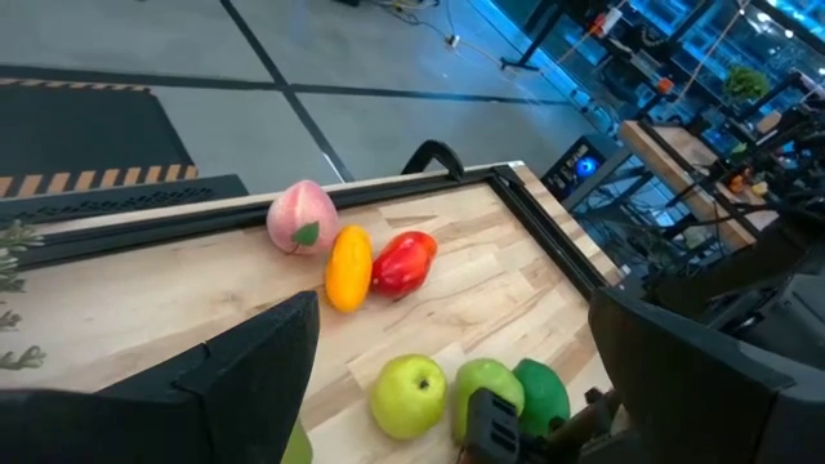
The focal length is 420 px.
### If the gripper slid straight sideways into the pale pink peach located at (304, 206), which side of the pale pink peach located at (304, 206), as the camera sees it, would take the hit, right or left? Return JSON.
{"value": "right"}

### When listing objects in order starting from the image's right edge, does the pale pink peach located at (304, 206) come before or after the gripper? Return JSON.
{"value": "after"}

